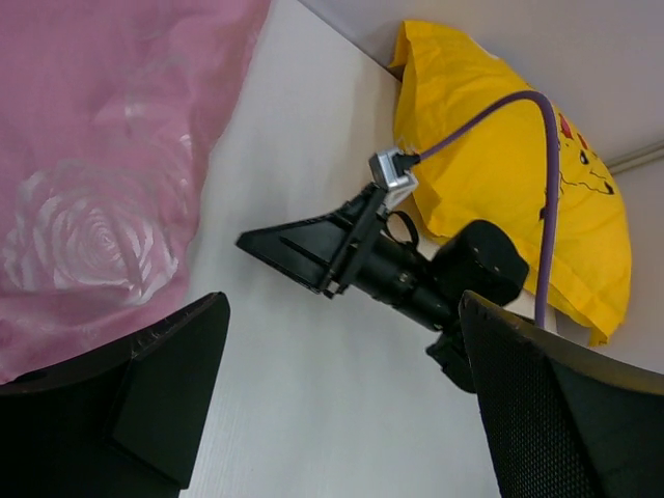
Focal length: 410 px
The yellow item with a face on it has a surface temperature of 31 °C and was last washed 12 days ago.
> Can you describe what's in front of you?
A black stand-like device with a purple cable lies on a white surface. To the left is pink material with a rose design, and at the upper right is a yellow cushion-like item with a cartoon face. My two dark gripper jaws show at the bottom.
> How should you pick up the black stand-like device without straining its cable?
Grip its black body, keeping the cable slack.
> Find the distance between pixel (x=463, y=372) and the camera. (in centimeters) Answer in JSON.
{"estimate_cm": 37}
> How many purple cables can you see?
I can see one purple cable.
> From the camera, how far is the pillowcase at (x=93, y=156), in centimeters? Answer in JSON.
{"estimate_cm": 29}
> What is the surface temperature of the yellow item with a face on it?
31 °C
